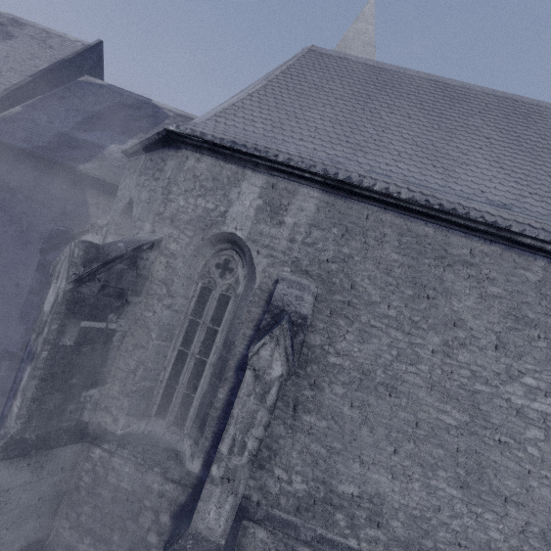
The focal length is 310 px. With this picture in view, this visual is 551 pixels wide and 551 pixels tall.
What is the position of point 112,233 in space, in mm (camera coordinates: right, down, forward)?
(-3620, -922, 6863)

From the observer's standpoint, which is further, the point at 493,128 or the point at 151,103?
the point at 151,103

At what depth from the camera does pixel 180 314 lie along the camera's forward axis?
5468 mm

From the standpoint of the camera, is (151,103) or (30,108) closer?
(30,108)

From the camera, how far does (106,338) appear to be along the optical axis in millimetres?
5003

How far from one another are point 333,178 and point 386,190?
0.82 metres

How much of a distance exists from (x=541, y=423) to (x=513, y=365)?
0.88m

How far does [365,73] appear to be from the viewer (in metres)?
8.03

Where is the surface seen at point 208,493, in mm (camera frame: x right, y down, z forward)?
(-833, 2724, 3784)

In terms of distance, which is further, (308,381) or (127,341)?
(127,341)

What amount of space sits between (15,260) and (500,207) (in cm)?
1303

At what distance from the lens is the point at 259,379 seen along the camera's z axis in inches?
152

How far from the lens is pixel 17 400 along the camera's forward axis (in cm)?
433

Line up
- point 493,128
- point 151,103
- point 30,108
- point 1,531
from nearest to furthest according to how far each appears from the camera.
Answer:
point 1,531, point 493,128, point 30,108, point 151,103

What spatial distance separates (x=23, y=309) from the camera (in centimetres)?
683

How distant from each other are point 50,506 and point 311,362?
16.0 feet

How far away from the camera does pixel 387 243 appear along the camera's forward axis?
5.01 meters

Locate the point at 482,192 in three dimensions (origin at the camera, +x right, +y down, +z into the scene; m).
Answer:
(3.45, -1.38, 5.38)

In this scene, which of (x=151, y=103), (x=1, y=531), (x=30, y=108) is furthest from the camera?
(x=151, y=103)

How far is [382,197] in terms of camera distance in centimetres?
491

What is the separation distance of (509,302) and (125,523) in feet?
22.7

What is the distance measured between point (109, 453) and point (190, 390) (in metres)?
1.61

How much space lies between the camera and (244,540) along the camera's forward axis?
15.3ft
